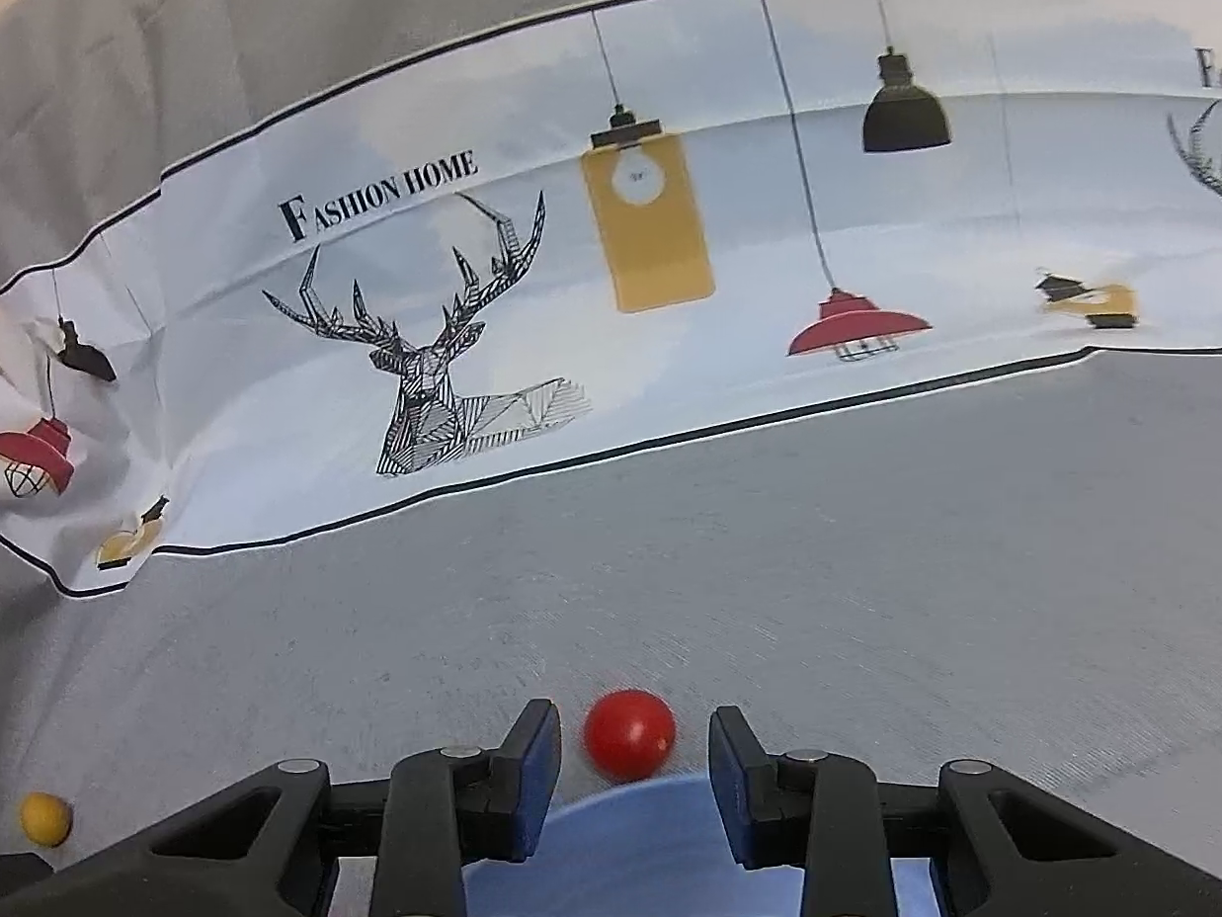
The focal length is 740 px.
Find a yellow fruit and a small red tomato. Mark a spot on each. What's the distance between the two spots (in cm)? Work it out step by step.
Yellow fruit: at (46, 815), depth: about 25.9 cm
Small red tomato: at (628, 734), depth: about 24.0 cm
Difference across the image: about 29.3 cm
Depth difference = 25.9 - 24.0 = 1.9 cm
Total distance = sqrt(difference across the image^2 + depth difference^2) = sqrt(29.3^2 + 1.9^2) = 29.4 cm
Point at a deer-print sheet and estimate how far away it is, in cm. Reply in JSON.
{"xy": [617, 230], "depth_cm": 43.0}
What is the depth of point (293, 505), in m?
0.40
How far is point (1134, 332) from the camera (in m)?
0.33
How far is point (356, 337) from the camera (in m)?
0.47
